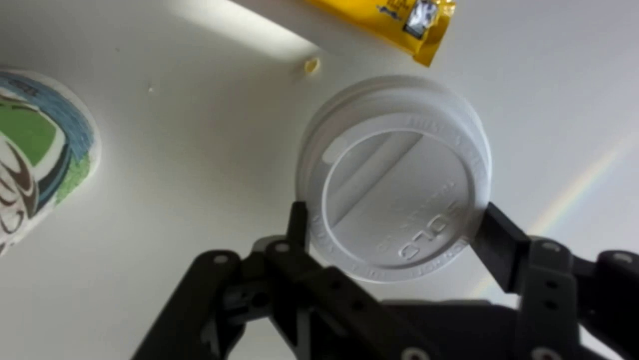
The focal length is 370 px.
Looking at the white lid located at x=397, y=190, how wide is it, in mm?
85 mm
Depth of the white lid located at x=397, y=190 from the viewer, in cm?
16.0 cm
